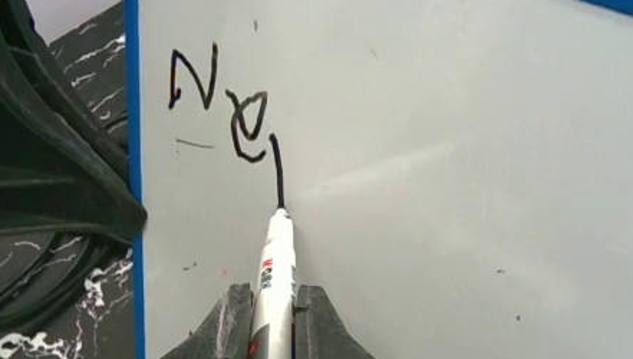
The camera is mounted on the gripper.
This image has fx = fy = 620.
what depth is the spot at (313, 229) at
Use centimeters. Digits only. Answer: 19.8
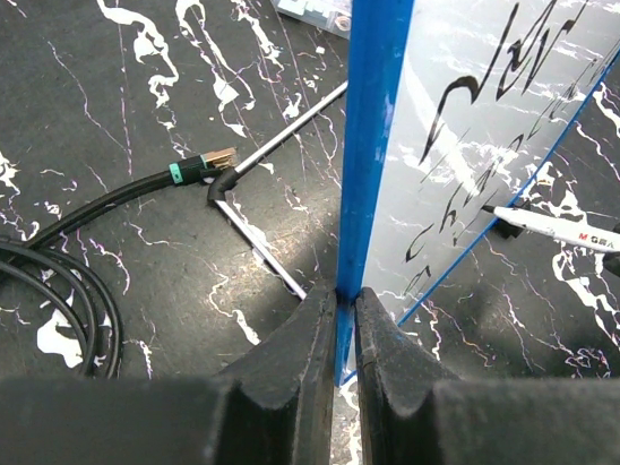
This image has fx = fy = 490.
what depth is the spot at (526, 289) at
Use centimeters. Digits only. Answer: 35.2
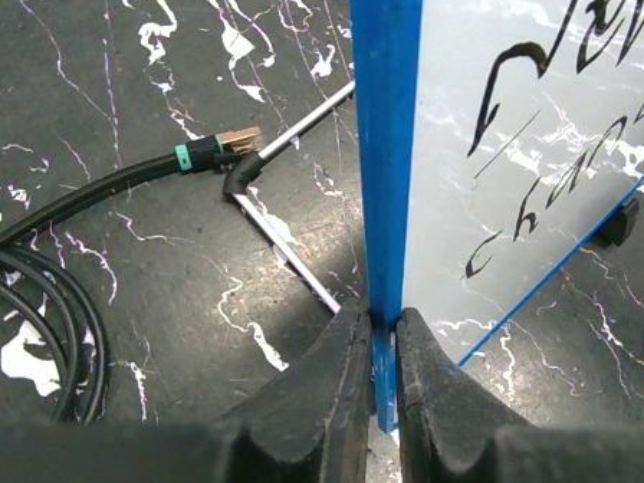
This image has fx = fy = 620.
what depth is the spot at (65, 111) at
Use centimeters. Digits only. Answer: 32.5
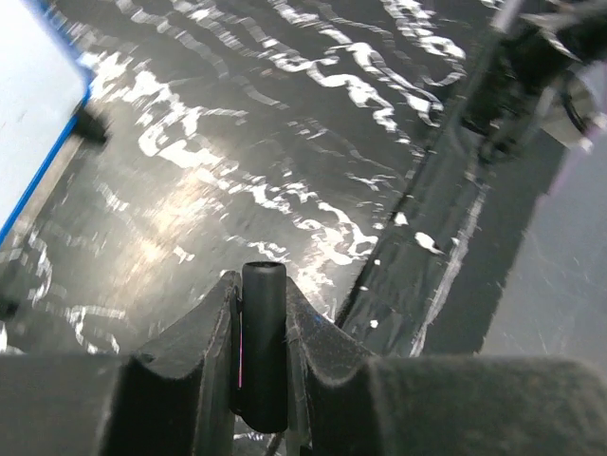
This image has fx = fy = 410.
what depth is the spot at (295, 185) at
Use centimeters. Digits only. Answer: 35.6
